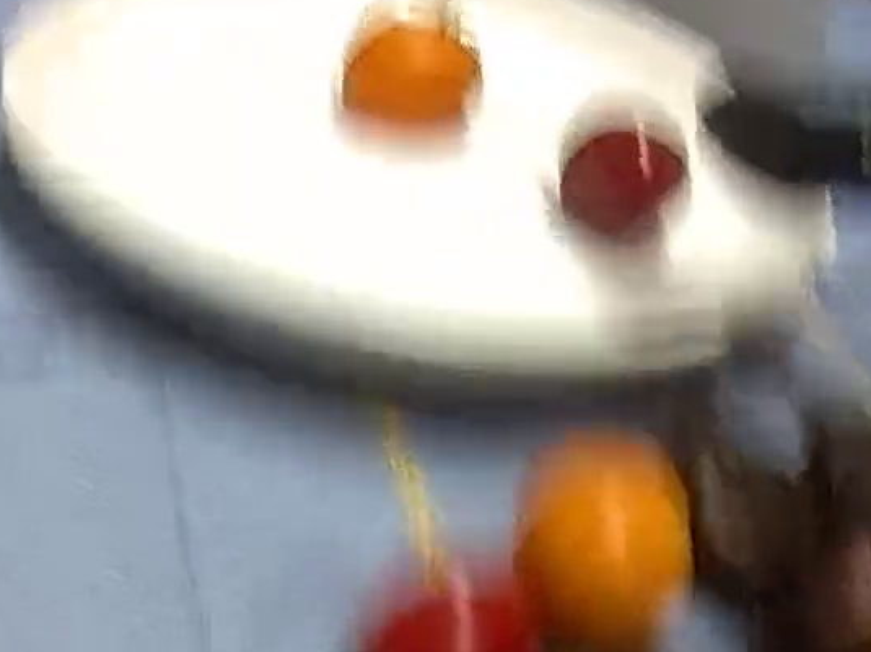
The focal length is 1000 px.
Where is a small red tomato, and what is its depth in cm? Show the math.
Location: (466, 625)
Edge pixels: (364, 632), (538, 638)
Apparent size = √((538 − 364)² + (638 − 632)²) = 174 px
Actual size ≈ 3.0 cm
Depth = focal length × actual size / apparent size = 1000 × 3.0 / 174 = 17.2 cm
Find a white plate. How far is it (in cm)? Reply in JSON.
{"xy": [168, 82], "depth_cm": 30.8}
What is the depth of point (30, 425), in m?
0.211
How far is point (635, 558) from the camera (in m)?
0.182
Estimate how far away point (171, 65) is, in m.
0.314
